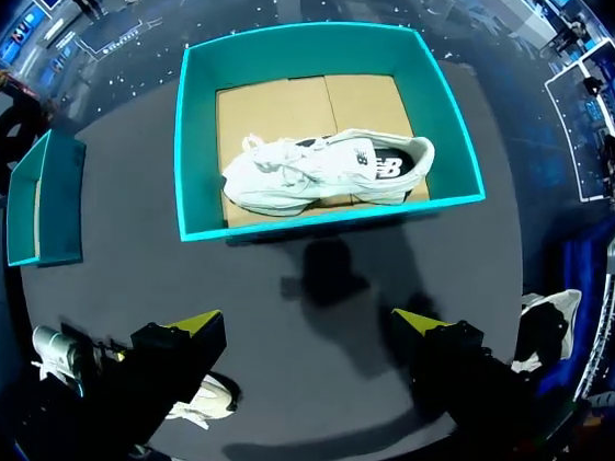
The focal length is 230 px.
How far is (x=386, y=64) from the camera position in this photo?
0.337 m

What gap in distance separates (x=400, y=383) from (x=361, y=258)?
0.889 ft

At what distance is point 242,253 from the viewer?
0.364 m

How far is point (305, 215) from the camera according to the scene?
0.363 metres

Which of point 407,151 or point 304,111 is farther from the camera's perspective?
point 304,111

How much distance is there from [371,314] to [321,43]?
45.6 cm

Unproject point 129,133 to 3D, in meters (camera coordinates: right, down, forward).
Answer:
(-0.395, -0.218, 0.372)

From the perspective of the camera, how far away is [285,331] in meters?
0.358

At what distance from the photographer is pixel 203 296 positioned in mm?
359

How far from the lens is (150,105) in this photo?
37.5cm

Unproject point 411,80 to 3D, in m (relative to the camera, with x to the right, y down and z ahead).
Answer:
(0.183, -0.264, 0.317)

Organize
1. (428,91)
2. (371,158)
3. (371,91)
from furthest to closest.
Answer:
(371,91), (428,91), (371,158)

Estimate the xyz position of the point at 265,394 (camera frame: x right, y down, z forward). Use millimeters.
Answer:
(-78, 307, 351)

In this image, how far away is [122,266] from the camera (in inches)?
14.13

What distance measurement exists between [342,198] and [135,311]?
0.459 metres

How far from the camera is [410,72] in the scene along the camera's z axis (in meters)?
0.311

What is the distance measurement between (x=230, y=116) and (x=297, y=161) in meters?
0.198

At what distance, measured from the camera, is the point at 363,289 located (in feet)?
1.192

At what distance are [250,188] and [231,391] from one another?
1.227ft

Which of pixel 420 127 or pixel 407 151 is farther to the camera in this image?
pixel 420 127

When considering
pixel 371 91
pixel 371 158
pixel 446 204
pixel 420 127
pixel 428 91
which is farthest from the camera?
pixel 371 91

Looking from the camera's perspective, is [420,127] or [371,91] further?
[371,91]

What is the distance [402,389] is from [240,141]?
55.7cm
